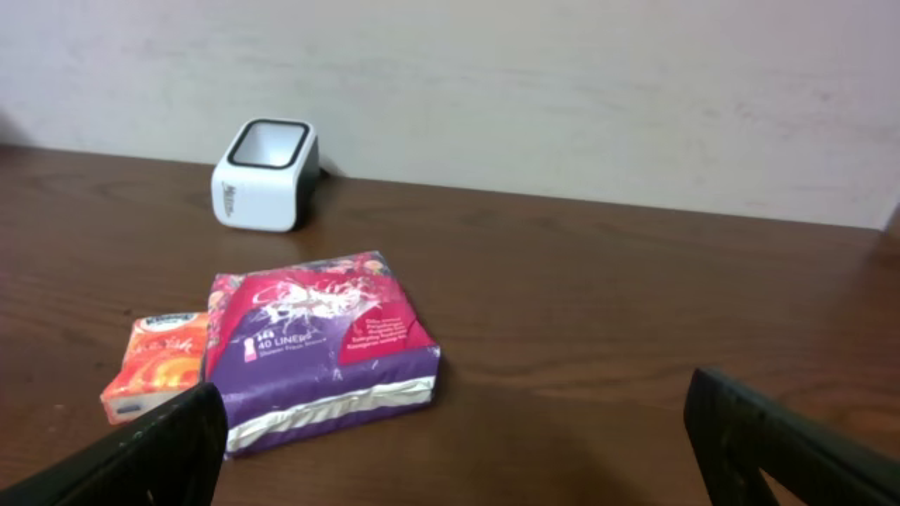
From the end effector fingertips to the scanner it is 16.6in.
